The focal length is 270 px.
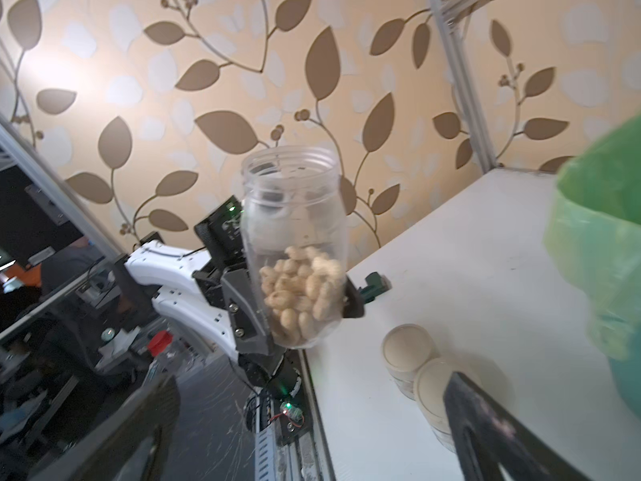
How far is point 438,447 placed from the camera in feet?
1.198

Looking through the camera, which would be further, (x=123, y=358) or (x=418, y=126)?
(x=123, y=358)

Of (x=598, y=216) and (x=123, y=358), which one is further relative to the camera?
(x=123, y=358)

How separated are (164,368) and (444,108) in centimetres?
113.0

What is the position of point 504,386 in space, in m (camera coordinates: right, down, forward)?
(0.247, 0.183, 0.380)

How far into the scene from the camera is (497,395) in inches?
14.80

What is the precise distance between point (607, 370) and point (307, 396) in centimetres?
43.0

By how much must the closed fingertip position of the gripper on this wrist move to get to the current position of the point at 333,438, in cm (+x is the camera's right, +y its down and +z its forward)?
(2.4, 25.0, 34.8)

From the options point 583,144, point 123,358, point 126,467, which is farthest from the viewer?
point 123,358

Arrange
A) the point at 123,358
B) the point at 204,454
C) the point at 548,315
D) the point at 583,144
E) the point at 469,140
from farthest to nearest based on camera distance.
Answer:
the point at 123,358 > the point at 469,140 > the point at 583,144 > the point at 204,454 > the point at 548,315

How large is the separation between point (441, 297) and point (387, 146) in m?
0.432

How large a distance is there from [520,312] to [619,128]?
0.944ft

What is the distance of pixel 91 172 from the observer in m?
0.646

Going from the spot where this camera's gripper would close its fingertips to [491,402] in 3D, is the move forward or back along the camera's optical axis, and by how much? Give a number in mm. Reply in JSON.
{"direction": "back", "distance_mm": 19}

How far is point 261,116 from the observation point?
691 mm

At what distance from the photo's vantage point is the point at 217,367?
77.3cm

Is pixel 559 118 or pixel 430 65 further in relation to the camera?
pixel 430 65

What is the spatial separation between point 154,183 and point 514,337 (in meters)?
0.820

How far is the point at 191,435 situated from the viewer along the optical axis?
24.45 inches

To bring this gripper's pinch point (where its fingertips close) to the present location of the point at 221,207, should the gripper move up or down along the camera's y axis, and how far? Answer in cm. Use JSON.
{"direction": "up", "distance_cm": 8.7}

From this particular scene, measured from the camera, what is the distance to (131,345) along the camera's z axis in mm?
1270

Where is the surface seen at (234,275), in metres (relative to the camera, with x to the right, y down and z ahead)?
(-0.081, 0.030, 0.248)

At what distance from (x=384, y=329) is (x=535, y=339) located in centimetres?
24.0

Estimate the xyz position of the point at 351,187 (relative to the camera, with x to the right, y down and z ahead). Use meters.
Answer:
(0.091, -0.148, 0.799)

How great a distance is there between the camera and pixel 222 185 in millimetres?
721

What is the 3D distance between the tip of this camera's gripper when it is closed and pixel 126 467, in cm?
5.8

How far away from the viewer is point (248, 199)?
0.169m
